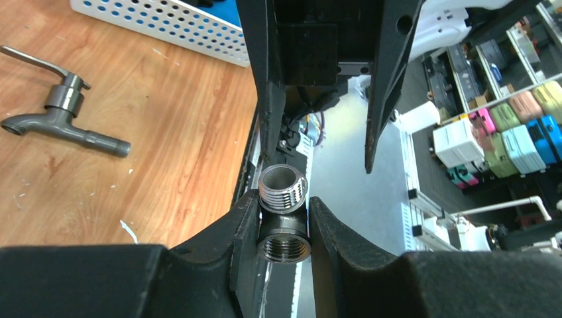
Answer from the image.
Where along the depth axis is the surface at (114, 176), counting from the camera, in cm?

about 31.9 centimetres

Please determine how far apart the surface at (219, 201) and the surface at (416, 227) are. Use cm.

about 57.2 centimetres

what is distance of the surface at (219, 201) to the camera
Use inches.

about 15.7 inches

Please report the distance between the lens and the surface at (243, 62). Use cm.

about 51.1 centimetres

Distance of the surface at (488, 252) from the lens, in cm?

about 3.4 centimetres

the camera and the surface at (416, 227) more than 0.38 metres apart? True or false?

true

